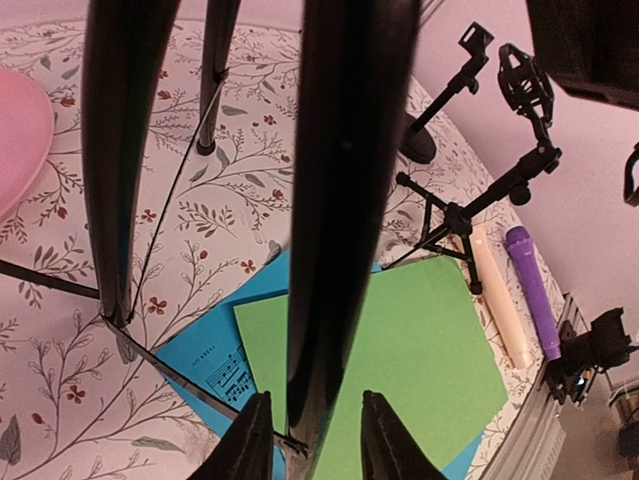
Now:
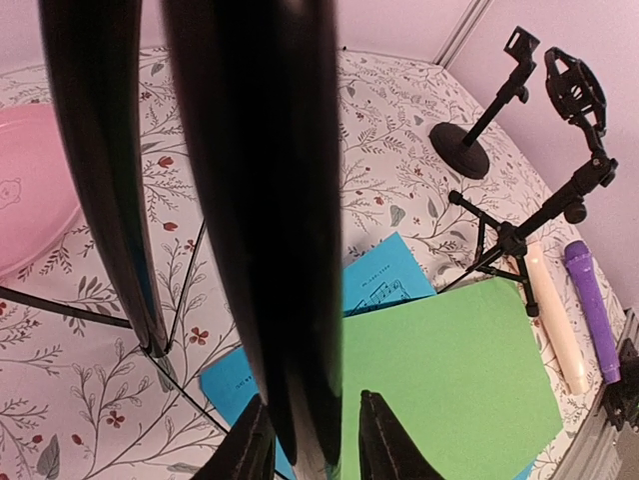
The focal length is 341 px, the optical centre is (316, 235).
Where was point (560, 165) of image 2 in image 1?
[504, 157]
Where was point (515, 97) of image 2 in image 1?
[466, 88]
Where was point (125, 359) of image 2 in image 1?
[83, 331]
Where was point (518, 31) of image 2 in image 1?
[474, 26]
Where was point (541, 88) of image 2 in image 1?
[492, 81]
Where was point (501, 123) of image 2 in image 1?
[449, 113]
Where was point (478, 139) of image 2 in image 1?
[426, 126]
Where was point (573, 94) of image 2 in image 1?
[524, 87]
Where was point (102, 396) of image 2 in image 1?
[61, 370]
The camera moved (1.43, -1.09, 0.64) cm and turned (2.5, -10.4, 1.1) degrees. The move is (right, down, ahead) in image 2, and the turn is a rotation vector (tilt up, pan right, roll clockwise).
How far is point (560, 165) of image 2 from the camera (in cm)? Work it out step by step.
In image 1: (504, 157)
Lens distortion: too large to triangulate
Depth by eye ≈ 58.4 cm
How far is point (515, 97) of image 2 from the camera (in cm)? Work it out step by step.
In image 1: (466, 88)
Lens distortion: too large to triangulate
Depth by eye ≈ 62.8 cm
